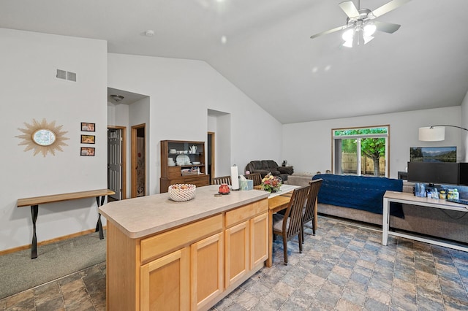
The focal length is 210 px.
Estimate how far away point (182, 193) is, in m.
1.94
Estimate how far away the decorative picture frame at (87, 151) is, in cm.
347.9
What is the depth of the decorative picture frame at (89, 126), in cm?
346.3
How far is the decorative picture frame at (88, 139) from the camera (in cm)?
347.5
